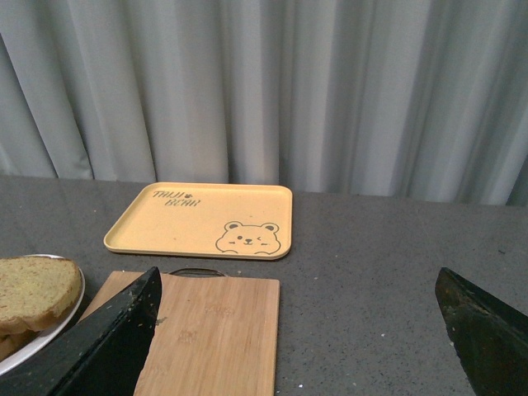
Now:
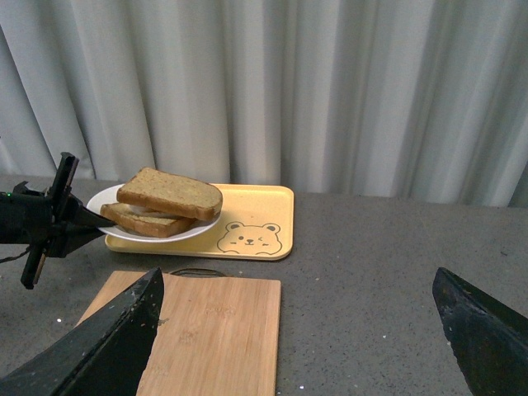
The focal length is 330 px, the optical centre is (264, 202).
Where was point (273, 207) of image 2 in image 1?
[272, 206]
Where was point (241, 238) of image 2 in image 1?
[239, 237]
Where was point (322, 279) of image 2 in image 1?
[321, 278]
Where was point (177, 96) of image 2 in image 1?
[175, 96]
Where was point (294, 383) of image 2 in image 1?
[293, 381]
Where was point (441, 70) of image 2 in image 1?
[439, 69]
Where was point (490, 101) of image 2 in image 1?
[487, 100]
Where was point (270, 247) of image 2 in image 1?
[268, 246]
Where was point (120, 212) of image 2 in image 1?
moved
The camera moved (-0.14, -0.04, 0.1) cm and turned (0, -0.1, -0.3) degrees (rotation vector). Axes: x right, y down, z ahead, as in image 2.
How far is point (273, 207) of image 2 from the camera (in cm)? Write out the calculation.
Match in image 1: (272, 206)
Lens distortion: small
With the camera's turn undone = (272, 206) rotated by (0, 0.1, 0.3) degrees = (273, 206)
Disparity in y = 206 - 207 = -1 px, too small to triangulate
Depth by eye: about 64.5 cm
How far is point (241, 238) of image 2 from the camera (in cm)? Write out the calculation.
Match in image 1: (239, 237)
Lens distortion: small
With the camera's turn undone = (239, 237) rotated by (0, 0.1, 0.3) degrees = (239, 237)
Disparity in x = 239 - 241 = -2 px, too small to triangulate
Depth by eye: about 55.9 cm
